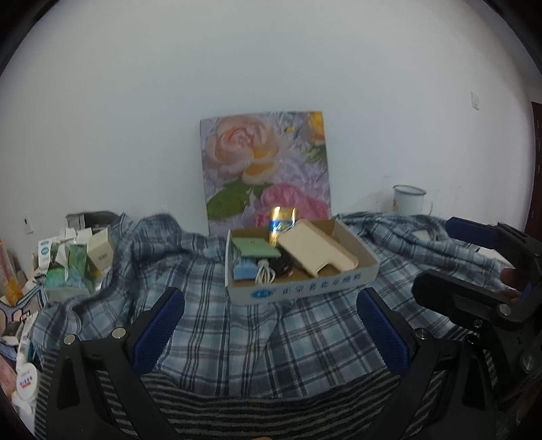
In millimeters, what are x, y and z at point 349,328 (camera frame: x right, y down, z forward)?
(101, 129, 234)

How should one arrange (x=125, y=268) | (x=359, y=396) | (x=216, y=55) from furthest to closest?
(x=216, y=55), (x=125, y=268), (x=359, y=396)

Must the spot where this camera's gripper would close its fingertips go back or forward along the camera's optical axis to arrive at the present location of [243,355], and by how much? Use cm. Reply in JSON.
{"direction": "forward", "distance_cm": 6.0}

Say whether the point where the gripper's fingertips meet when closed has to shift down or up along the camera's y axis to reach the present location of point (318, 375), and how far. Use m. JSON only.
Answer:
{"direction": "down", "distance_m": 0.122}

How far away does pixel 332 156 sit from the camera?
52.4 cm

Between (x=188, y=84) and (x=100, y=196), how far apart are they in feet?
1.29

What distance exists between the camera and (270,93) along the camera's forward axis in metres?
0.44

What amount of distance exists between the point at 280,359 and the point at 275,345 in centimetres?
2.2

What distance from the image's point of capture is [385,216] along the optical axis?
0.48 meters

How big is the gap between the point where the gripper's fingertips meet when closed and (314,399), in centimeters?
12.8

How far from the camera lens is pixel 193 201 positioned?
50.7 centimetres

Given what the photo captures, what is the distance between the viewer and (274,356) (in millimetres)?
207

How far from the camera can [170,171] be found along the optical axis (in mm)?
468

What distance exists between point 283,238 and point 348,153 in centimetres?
33.1

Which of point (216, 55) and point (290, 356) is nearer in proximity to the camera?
point (290, 356)

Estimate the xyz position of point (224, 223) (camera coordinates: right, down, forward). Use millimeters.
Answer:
(-108, -12, 474)

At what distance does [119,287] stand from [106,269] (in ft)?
0.31

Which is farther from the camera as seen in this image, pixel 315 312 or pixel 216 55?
pixel 216 55

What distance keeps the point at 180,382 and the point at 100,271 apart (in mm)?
311

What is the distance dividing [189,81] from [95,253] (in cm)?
44.8

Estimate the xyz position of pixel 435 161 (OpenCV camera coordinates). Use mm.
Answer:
(626, -255, 582)

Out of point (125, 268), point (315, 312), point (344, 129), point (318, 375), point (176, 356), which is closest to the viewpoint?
point (318, 375)

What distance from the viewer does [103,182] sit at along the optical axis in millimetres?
435

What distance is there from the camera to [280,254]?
371mm

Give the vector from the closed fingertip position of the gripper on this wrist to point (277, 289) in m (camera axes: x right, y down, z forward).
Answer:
(0.008, 0.049, 0.146)

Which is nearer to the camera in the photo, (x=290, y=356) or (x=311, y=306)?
(x=290, y=356)

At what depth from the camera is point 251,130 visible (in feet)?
1.45
